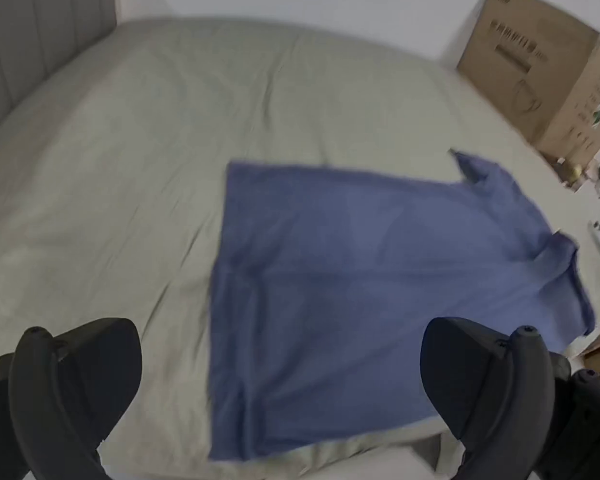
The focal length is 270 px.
- whether the spot at pixel (359,131) is farther from the viewer than the shirt at (341,286)
Write 1 for yes and 0 for no.
= 1
- whether the spot at pixel (262,134) is farther from the viewer than the spot at pixel (317,236)
Write 1 for yes and 0 for no.
= 1
- whether the spot at pixel (498,87) is farther from the viewer than the spot at pixel (70,215)
Write 1 for yes and 0 for no.
= 1
- Estimate the real-world distance between the spot at pixel (498,87) and the shirt at (341,286). Measure in m. Leave out the unit.
= 1.118
